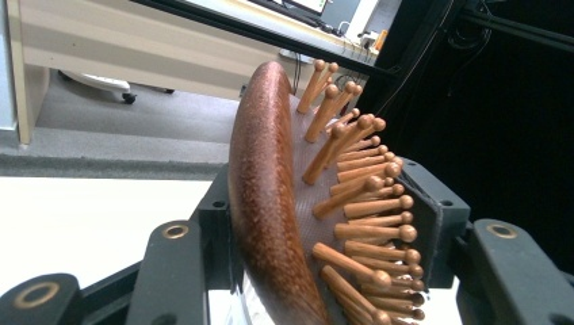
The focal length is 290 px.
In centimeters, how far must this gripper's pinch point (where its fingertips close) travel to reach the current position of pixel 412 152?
148.9

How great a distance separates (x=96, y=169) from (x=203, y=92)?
21.08 inches

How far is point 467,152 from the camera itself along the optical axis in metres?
1.253

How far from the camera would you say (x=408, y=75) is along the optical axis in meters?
1.236

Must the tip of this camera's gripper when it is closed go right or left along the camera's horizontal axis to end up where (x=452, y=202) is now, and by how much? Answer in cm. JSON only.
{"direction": "right", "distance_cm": 3.4}

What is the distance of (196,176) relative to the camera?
134.7 centimetres

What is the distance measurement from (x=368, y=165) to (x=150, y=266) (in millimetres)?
73

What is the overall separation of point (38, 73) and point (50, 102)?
0.628 feet

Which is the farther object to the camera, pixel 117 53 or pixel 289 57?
pixel 289 57

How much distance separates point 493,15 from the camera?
1.143 m

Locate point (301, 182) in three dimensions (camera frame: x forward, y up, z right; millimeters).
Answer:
(89, -6, 4)

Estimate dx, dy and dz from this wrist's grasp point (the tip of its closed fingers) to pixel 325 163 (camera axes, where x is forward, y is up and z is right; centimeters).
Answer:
(-2.1, 0.7, 0.2)

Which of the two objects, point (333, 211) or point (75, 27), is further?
point (75, 27)

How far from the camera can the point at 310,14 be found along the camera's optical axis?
61.43 inches

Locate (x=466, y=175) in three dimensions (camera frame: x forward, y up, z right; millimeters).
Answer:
(1256, -55, 769)

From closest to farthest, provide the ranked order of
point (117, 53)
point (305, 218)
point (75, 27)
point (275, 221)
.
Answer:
1. point (275, 221)
2. point (305, 218)
3. point (75, 27)
4. point (117, 53)

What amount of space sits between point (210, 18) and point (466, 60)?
1.063 meters

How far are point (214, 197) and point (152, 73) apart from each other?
126.1 centimetres

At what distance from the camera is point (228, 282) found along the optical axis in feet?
0.259

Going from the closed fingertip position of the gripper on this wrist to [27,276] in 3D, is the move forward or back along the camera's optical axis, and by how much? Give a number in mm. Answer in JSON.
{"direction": "forward", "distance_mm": 82}

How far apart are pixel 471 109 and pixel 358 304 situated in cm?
141.4

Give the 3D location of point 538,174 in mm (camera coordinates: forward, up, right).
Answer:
(1039, -41, 894)

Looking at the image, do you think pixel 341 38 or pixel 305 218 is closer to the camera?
pixel 305 218

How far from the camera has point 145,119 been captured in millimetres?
1546

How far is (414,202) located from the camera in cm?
8.4

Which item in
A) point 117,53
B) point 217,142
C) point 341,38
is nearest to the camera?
point 117,53

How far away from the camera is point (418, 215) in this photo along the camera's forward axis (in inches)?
3.23
